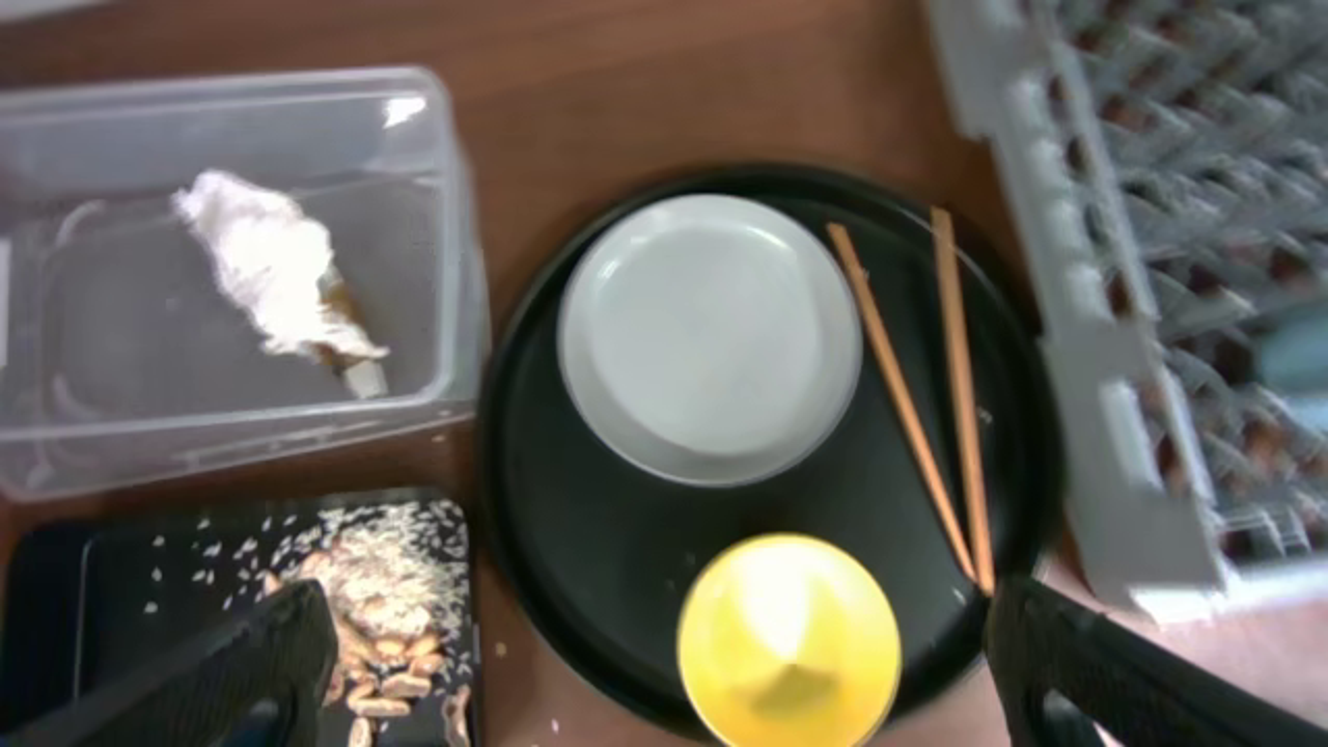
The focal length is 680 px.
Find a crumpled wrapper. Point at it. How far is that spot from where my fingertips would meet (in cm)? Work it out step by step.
Where the fingertips would meet: at (659, 613), depth ≈ 9.5 cm
Crumpled wrapper: at (272, 262), depth ≈ 41.3 cm
Forward = object depth - fingertip depth = 41.3 - 9.5 = 31.8 cm
Right of the fingertips ≈ -24.1 cm
Down from the fingertips ≈ -10.3 cm
Distance = √(forward² + right² + down²) = √(31.8² + (-24.1)² + (-10.3)²) = 41.2 cm
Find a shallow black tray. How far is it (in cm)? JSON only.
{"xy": [86, 602], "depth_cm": 42.3}
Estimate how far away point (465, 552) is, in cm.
42.4
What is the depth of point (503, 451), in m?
0.433
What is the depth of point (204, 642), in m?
0.073
